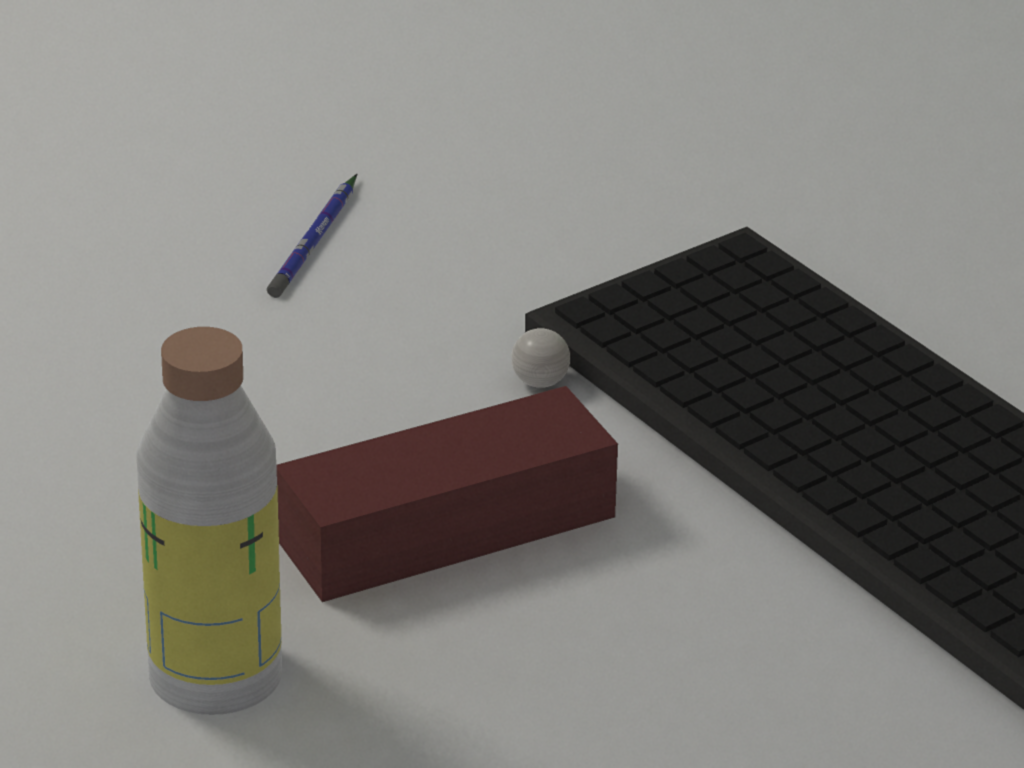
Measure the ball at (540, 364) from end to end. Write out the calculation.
True size ≈ 2.6 cm
Edges: (540, 328), (540, 387)
Size in the image = 387 - 328 = 59 px
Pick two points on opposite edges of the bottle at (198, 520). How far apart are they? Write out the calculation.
True size ≈ 5.1 cm
Edges: (140, 523), (277, 517)
Size in the image = √((277 - 140)² + (523 - 517)²) = 137 px
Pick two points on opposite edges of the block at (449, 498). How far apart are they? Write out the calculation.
True size ≈ 6.0 cm
Edges: (429, 423), (466, 560)
Size in the image = √((466 - 429)² + (560 - 423)²) = 142 px
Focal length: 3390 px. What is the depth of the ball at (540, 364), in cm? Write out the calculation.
Depth = focal length × true size / size in the image = 3390 × 2.6 / 59 = 149.4 cm
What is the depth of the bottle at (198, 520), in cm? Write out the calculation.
Depth = focal length × true size / size in the image = 3390 × 5.1 / 137 = 126.2 cm
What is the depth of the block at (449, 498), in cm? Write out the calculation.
Depth = focal length × true size / size in the image = 3390 × 6.0 / 142 = 143.2 cm
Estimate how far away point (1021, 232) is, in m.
1.61
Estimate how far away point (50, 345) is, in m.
1.52
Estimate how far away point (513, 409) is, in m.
1.42
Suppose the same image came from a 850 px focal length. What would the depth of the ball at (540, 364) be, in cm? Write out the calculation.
Depth = focal length × true size / size in the image = 850 × 2.6 / 59 = 37.5 cm
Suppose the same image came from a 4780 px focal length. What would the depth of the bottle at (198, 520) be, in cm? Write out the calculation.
Depth = focal length × true size / size in the image = 4780 × 5.1 / 137 = 177.9 cm
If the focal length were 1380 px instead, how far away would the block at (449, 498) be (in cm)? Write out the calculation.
Depth = focal length × true size / size in the image = 1380 × 6.0 / 142 = 58.3 cm
